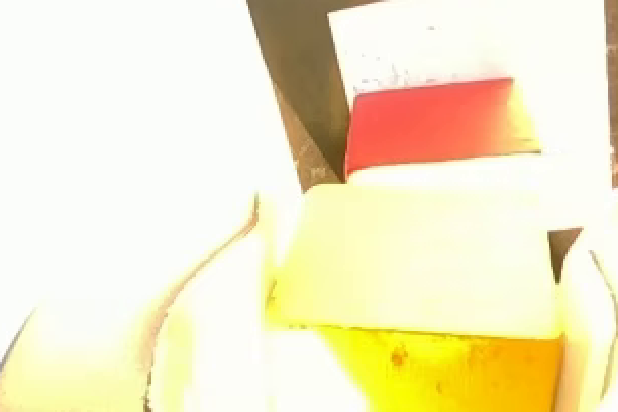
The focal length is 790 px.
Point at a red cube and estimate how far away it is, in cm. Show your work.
Location: (437, 122)
Edges: (348, 134), (526, 113)
Apparent size = sqrt((526 - 348)^2 + (134 - 113)^2) = 179 px
Physical size: about 3.9 cm
Distance from the camera = focal length * physical size / apparent size = 790 * 3.9 / 179 = 17.2 cm
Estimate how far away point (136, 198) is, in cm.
22.3
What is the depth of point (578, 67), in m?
0.185
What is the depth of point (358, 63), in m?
0.192
